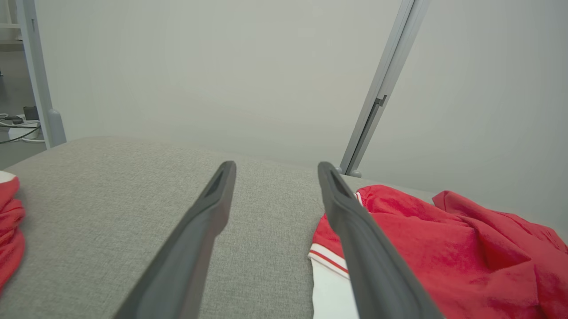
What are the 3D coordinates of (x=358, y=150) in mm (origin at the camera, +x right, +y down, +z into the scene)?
(252, -8, 731)

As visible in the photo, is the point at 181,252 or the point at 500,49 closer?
the point at 181,252

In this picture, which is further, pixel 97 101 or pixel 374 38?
pixel 97 101

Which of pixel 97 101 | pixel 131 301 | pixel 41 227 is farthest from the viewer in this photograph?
pixel 97 101

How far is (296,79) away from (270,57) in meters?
0.096

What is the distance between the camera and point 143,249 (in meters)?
0.201

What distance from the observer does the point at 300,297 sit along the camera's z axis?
0.624ft

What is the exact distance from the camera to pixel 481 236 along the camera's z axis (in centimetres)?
24.7

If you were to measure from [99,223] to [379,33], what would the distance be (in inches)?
27.10

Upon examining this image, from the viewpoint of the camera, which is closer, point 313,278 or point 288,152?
point 313,278

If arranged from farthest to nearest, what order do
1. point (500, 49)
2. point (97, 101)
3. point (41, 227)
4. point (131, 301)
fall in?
point (97, 101)
point (500, 49)
point (41, 227)
point (131, 301)

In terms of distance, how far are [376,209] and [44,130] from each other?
1056 mm

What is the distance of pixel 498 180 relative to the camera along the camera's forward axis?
0.735 m

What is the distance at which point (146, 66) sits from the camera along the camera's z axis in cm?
62.6

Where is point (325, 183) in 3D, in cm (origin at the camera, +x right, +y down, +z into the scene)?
(1.8, 1.3, 9.2)

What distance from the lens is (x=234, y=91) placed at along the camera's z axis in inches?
25.51

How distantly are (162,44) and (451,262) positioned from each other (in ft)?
2.513

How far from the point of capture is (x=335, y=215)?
0.080m

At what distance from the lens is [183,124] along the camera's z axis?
2.293ft

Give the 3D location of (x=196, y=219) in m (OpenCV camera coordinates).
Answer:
(-0.028, 0.021, 0.070)

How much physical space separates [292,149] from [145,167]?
466 mm

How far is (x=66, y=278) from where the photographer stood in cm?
16.4

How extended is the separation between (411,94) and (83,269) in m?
0.762
